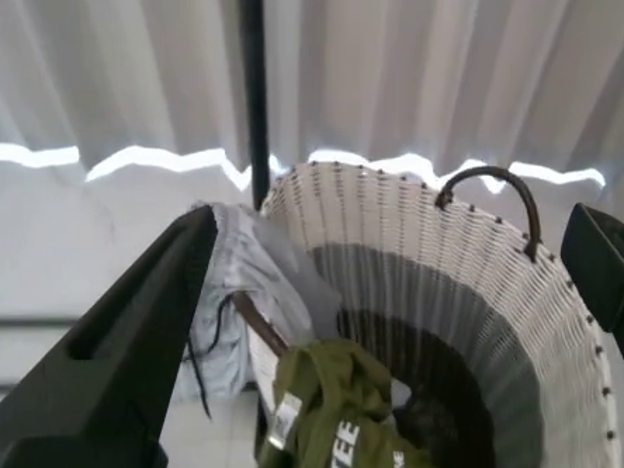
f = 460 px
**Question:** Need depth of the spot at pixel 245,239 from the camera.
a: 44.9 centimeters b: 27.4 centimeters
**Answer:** a: 44.9 centimeters

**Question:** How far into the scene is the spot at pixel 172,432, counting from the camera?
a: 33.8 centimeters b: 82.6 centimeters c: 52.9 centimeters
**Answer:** b: 82.6 centimeters

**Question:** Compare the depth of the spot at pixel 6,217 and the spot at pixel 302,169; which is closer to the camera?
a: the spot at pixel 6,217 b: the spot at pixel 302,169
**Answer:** b: the spot at pixel 302,169

